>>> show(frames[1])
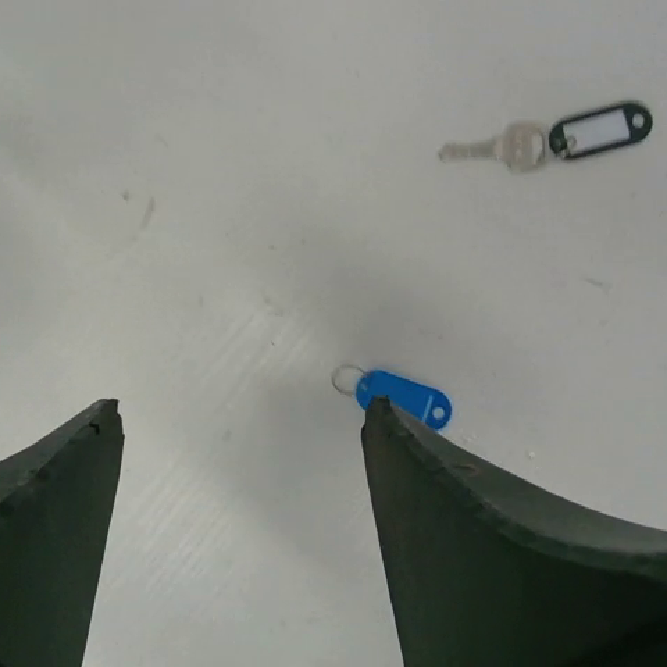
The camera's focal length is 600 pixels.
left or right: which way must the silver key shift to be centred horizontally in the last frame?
left
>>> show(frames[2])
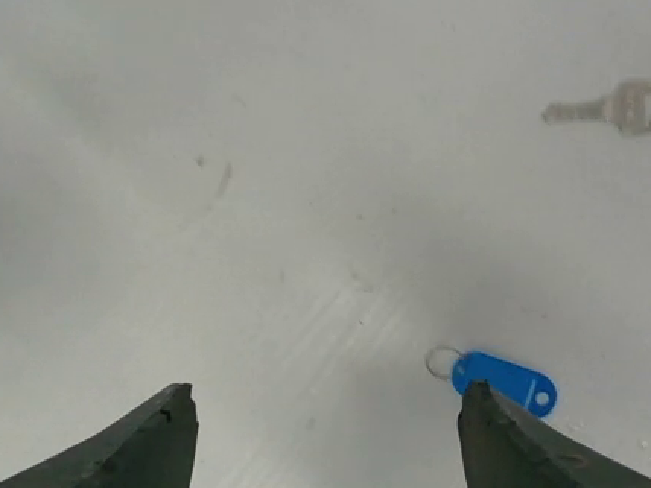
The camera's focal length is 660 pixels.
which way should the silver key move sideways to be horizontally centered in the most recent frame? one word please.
left
